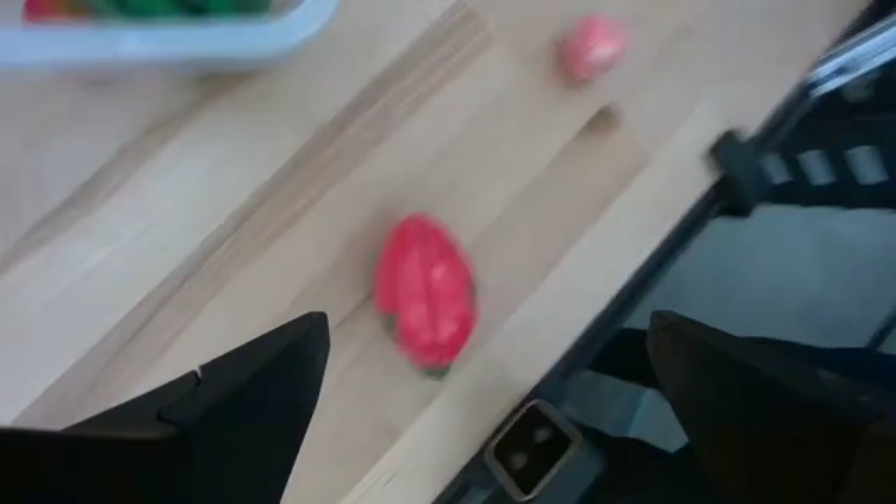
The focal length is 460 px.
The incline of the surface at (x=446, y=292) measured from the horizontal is 13°.
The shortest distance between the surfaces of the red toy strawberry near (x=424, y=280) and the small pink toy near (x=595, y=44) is 4.2 inches.
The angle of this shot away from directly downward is 20°.
